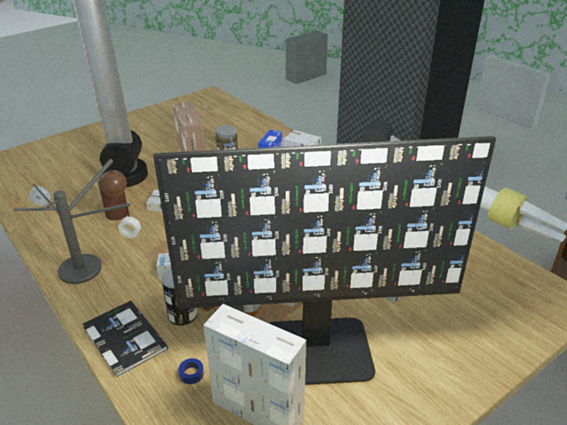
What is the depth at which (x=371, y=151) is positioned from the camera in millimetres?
916

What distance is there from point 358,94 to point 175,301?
5.154 feet

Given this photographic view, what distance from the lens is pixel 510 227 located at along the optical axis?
1308mm

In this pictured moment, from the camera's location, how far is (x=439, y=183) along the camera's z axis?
0.96 meters

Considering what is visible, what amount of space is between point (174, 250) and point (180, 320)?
0.29 m

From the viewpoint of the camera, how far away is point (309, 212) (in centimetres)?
97.6

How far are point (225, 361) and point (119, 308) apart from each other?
0.41 meters

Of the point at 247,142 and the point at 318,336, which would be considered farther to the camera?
the point at 247,142

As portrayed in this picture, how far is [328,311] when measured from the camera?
1133 mm

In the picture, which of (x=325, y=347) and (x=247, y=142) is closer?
(x=325, y=347)

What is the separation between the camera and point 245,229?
0.99m

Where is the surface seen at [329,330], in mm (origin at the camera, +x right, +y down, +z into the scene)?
(94, 244, 1165)

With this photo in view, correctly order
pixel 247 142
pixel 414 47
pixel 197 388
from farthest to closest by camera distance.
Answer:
pixel 414 47 → pixel 247 142 → pixel 197 388

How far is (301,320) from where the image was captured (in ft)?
4.10

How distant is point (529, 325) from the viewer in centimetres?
125.2

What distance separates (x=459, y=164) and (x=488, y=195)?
1.410 ft

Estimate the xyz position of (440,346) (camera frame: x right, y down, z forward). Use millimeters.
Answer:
(330, 281, 1204)
